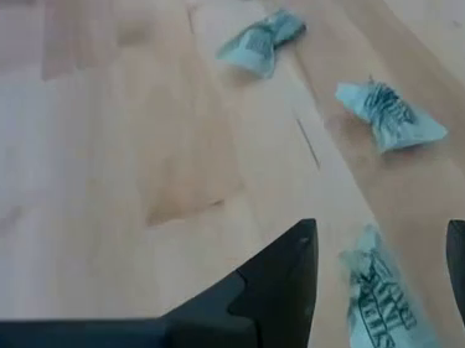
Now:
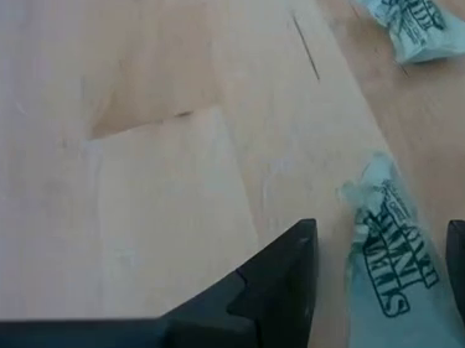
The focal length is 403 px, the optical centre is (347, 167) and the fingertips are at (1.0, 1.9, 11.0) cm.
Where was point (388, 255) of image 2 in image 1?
[377, 306]
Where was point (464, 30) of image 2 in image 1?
[429, 122]
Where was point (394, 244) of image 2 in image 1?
[381, 297]
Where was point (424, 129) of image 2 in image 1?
[402, 203]
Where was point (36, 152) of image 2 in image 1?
[105, 240]
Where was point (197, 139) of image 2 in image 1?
[229, 223]
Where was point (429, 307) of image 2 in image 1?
[410, 344]
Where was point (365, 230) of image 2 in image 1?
[358, 288]
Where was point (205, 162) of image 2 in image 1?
[235, 241]
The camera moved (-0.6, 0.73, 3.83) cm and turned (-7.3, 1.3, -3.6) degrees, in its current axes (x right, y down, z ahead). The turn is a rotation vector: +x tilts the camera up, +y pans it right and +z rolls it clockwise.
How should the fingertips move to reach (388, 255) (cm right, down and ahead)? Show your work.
Match in image 1: (377, 306)
Lens distortion: small
With the camera's turn undone = (377, 306) rotated by (7.3, -1.3, 3.6) degrees = (360, 252)
Disparity in x = 360 - 388 = -28 px
Pixels from centre = 360 - 347 = 13 px
Depth = (focal length * move right - pixels from centre * move ahead) / disparity = (403 * (-0.6) - 13 * 3.83) / (-28) = (-241.8 - 49.79) / (-28) = -291.59 / (-28) = 10.4 cm
Right of the camera = (x - centre x) * depth / focal length = (388 - 347) * 10.4 / 403 = 1.1 cm
Down from the camera = (y - centre y) * depth / focal length = (255 - 167) * 10.4 / 403 = 2.3 cm
Offset = (right, down, depth) - fingertips = (1.1, 2.3, 10.4) - (1.0, 1.9, 11.0) = (0.1, 0.4, -0.6) cm
Between the fingers? yes
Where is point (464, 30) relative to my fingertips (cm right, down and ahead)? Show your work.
Match in image 1: (429, 122)
Lens distortion: small
With the camera's turn undone = (429, 122) rotated by (7.3, -1.3, 3.6) degrees = (426, 74)
Disparity in y = 74 - 30 = 44 px
Pixels from centre = 74 - 167 = -93 px
Depth = (focal length * move down - pixels from centre * move ahead) / disparity = (403 * 0.73 - (-93) * 3.83) / 44 = (294.19 - (-356.19)) / 44 = 650.38 / 44 = 14.8 cm
Right of the camera = (x - centre x) * depth / focal length = (464 - 347) * 14.8 / 403 = 4.3 cm
Down from the camera = (y - centre y) * depth / focal length = (30 - 167) * 14.8 / 403 = -5.0 cm
Offset = (right, down, depth) - fingertips = (4.3, -5.0, 14.8) - (1.0, 1.9, 11.0) = (3.3, -6.9, 3.8) cm
Between the fingers? no
